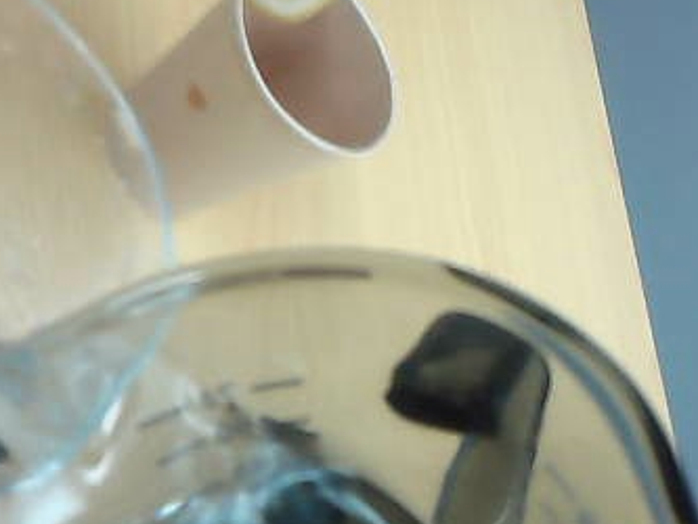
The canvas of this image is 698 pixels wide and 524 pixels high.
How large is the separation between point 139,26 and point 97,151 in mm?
68

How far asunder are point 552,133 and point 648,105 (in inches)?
4.18

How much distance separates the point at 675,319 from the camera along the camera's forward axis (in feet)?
2.162

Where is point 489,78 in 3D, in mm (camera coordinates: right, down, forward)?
(91, -119, 616)

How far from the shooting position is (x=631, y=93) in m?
0.725

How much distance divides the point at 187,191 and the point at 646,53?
18.83 inches

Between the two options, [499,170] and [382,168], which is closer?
[382,168]

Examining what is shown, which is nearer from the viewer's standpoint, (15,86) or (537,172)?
(15,86)

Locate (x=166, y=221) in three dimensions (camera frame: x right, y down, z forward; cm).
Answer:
(-6.9, -1.5, 37.0)

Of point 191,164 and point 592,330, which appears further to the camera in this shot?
point 592,330

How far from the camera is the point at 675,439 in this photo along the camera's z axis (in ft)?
2.108

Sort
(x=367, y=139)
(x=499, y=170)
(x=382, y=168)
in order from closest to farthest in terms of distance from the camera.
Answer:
(x=367, y=139) < (x=382, y=168) < (x=499, y=170)

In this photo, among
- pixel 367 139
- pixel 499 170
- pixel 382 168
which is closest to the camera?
pixel 367 139

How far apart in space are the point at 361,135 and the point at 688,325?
392 millimetres

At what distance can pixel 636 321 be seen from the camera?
65.3 cm

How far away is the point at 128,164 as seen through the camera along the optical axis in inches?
14.49

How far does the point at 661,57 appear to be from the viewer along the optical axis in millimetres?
711

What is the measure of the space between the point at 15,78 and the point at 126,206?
5.8 centimetres

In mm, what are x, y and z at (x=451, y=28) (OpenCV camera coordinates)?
(65, -147, 601)

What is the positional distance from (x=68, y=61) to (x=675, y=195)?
0.457 meters

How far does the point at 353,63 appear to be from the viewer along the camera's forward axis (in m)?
0.367

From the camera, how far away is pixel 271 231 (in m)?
0.427

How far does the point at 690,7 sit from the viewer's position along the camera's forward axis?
699mm
